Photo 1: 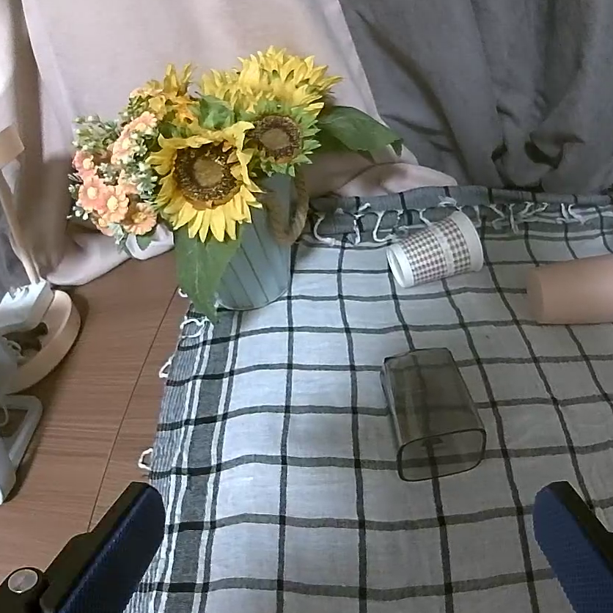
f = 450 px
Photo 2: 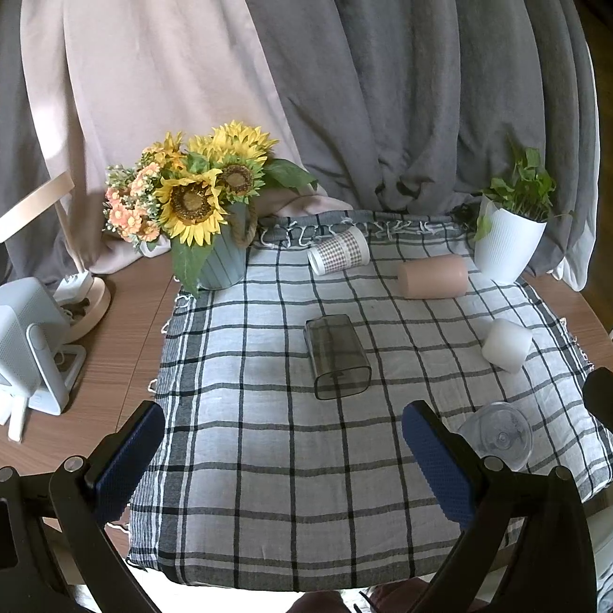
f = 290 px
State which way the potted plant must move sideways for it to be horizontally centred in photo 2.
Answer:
Right
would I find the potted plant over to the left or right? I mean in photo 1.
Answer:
Left
